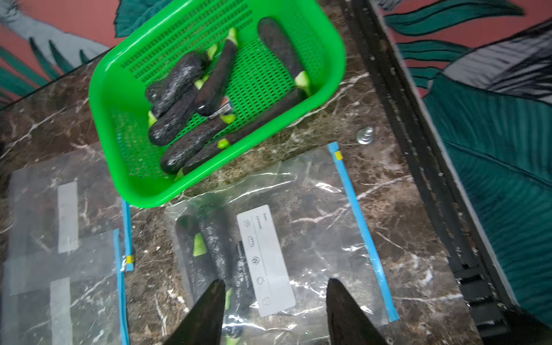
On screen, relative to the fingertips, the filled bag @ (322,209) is higher.
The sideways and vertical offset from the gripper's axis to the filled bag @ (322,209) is 3.2 in right and 4.0 in down.
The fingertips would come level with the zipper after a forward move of 6.8 in.
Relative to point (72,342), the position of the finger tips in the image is higher.
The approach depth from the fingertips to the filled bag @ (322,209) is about 8.1 in.
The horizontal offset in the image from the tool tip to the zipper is 5.6 in right.
